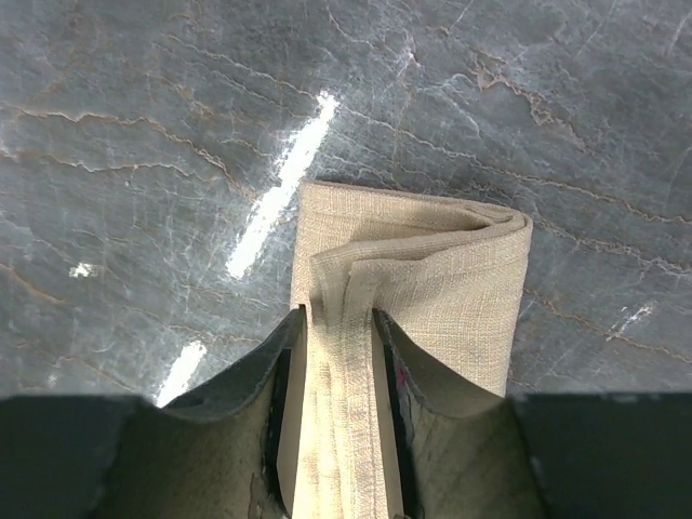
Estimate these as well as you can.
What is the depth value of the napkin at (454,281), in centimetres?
About 14.5 centimetres.
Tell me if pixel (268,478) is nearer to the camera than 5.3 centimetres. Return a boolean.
False
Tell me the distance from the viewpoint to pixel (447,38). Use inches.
About 5.8 inches.
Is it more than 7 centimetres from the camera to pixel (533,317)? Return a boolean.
True
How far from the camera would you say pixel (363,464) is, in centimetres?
About 17.5 centimetres.
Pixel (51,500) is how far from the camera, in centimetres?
About 3.0 centimetres.
